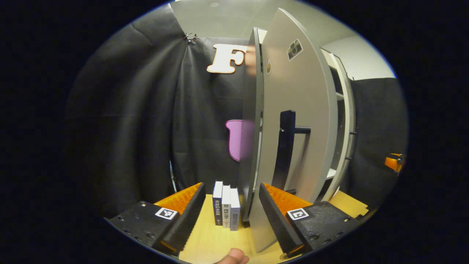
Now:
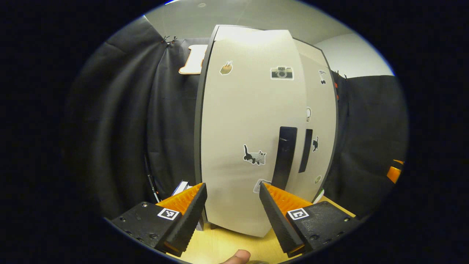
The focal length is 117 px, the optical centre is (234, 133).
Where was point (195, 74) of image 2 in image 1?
[225, 73]
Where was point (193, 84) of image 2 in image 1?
[222, 83]
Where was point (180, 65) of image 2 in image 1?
[206, 63]
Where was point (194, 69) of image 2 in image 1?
[223, 68]
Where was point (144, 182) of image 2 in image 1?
[168, 184]
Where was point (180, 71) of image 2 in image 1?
[208, 69]
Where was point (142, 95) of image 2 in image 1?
[168, 92]
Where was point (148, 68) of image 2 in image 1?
[173, 63]
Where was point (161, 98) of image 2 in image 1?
[188, 96]
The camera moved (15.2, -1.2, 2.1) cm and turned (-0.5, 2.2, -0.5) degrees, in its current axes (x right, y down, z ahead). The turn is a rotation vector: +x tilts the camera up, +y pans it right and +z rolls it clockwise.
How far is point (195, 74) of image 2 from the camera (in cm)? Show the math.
Same point in image 1: (225, 73)
Lens distortion: too large to triangulate
Estimated depth ~ 58.1 cm
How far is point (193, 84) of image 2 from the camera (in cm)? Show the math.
Same point in image 1: (222, 83)
Lens distortion: too large to triangulate
Estimated depth ~ 61.1 cm
